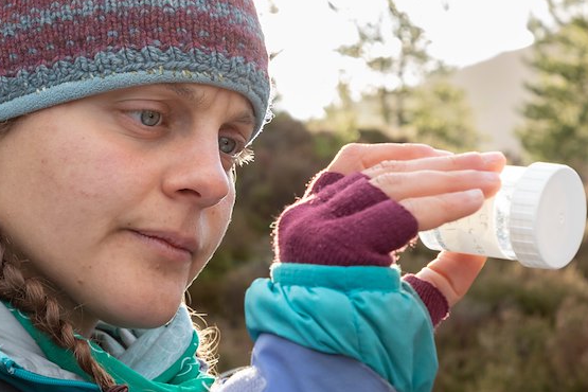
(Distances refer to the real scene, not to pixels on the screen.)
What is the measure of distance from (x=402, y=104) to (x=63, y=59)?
98.8 ft

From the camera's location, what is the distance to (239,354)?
24.8ft

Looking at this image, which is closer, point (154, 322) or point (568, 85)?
point (154, 322)

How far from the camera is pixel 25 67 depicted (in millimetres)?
1380

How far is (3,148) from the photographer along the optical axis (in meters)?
1.42

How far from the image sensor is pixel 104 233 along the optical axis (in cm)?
136

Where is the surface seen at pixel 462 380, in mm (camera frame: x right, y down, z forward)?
(1440, 1587, 7733)

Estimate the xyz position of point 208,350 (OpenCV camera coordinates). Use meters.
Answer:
(-0.21, 0.38, 2.17)

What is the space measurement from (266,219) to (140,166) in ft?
39.0

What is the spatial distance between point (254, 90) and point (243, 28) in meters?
0.11

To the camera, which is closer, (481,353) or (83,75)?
(83,75)

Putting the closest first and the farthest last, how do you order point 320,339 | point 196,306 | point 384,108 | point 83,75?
point 320,339, point 83,75, point 196,306, point 384,108

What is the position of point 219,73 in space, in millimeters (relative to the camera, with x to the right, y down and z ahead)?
(-122, -200, 1465)

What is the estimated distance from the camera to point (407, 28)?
2074cm

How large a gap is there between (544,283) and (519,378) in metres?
3.04

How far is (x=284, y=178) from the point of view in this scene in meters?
14.1

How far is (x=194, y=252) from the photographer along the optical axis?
147cm

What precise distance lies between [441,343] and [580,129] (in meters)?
24.3

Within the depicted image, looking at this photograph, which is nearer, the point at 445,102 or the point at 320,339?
the point at 320,339

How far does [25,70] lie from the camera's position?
4.53ft

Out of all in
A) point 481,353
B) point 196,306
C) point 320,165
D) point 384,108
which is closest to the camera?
point 481,353

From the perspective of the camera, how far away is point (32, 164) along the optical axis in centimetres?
137

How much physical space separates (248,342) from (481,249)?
22.1 ft
